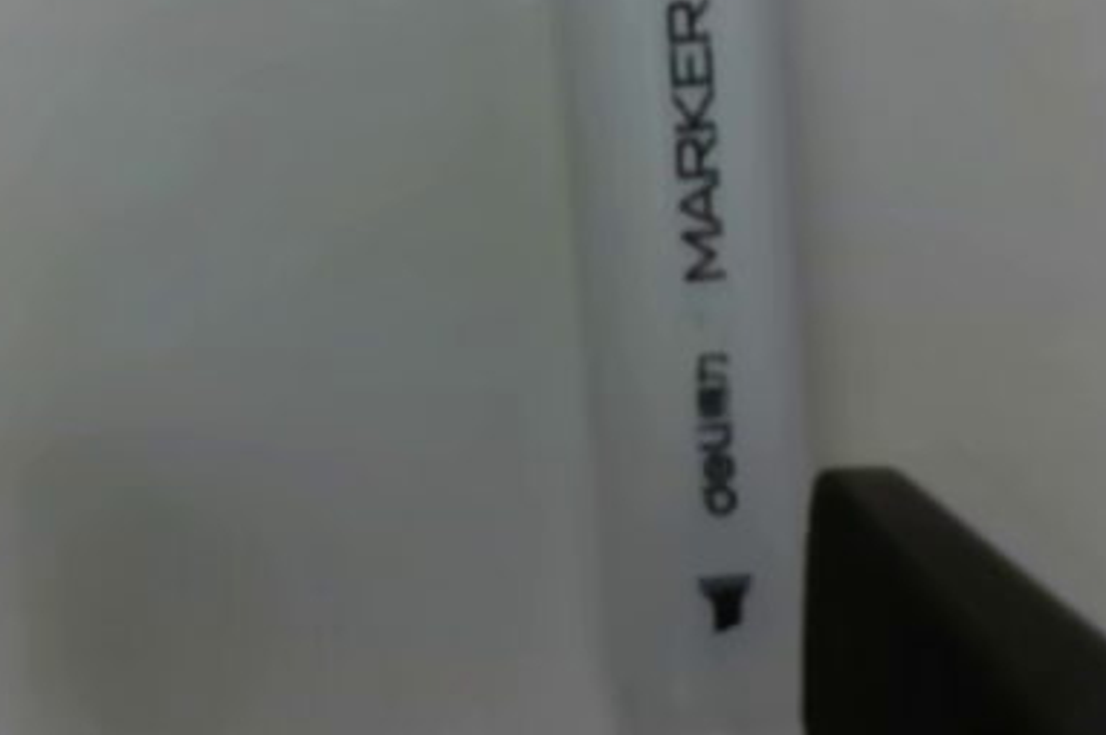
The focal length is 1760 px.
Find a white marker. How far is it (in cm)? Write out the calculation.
Pixel: (661, 88)
Edge pixels: (564, 123), (789, 106)
Size in pixels = √((789 − 564)² + (123 − 106)²) = 226 px
True size ≈ 1.8 cm
Distance = focal length × true size / size in pixels = 1760 × 1.8 / 226 = 14.0 cm
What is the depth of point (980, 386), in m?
0.154
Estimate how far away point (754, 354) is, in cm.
13.9
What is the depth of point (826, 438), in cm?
15.3
